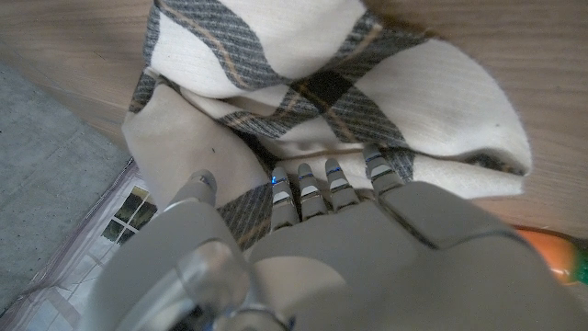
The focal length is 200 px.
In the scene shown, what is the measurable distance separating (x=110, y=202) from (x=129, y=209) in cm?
9.4

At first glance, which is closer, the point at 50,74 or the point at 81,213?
the point at 50,74

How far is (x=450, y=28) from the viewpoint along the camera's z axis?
0.356 ft

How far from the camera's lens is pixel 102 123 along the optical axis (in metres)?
0.653

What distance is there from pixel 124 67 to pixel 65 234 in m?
0.879

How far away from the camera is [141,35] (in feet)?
0.719

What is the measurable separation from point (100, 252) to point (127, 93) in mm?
621

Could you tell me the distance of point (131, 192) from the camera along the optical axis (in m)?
0.789

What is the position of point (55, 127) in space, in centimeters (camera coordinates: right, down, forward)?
(-79.4, -13.5, 69.4)

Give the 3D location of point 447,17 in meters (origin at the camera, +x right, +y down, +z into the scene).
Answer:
(0.082, -0.073, 0.106)

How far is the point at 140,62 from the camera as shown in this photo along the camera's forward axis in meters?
0.262

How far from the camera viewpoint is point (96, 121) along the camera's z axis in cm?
66.5

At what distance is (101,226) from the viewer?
0.745 metres

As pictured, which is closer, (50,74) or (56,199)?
(50,74)

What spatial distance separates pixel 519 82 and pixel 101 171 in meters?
1.158

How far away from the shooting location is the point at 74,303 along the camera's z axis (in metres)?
0.621

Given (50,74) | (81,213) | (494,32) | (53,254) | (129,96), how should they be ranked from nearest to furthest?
(494,32) → (129,96) → (50,74) → (53,254) → (81,213)
